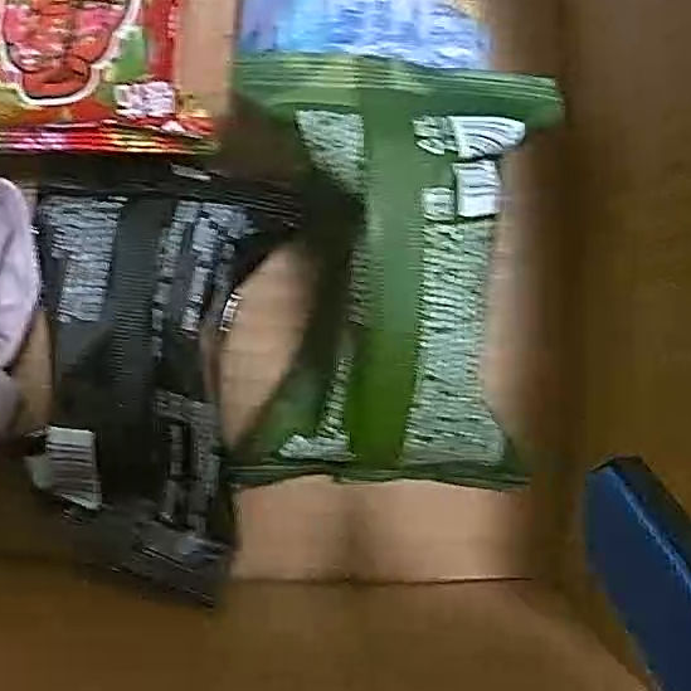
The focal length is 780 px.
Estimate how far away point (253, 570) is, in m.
0.210
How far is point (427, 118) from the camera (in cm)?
17.0
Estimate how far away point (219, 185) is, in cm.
21.1
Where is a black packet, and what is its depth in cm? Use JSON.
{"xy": [147, 251], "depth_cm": 20.0}
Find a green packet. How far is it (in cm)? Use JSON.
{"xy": [378, 398], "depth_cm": 16.8}
